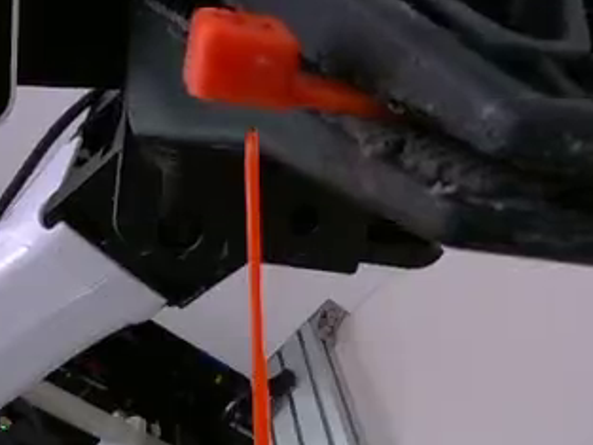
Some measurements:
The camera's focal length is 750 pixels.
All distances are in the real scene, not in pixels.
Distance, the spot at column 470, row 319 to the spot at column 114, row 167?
About 24.2 inches.
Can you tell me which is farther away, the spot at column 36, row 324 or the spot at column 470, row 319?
The spot at column 470, row 319.
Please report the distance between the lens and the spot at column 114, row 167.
About 9.1 inches.
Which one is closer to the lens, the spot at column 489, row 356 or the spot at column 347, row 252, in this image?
The spot at column 347, row 252.
